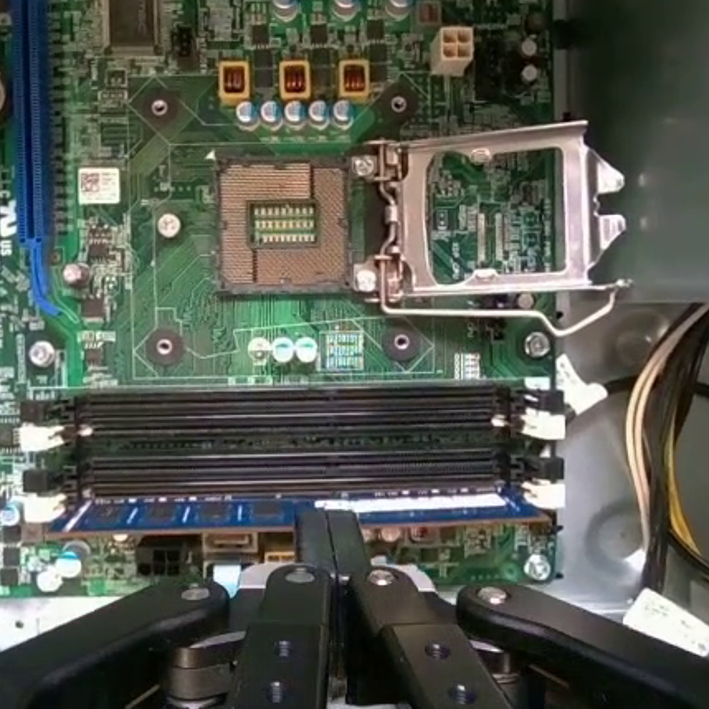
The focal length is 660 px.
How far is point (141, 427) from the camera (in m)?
0.202
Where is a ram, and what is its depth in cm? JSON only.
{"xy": [179, 513], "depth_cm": 19.1}
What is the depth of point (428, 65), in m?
0.203
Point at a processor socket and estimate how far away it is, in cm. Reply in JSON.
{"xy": [280, 222], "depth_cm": 20.4}
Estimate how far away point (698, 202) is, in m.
0.150
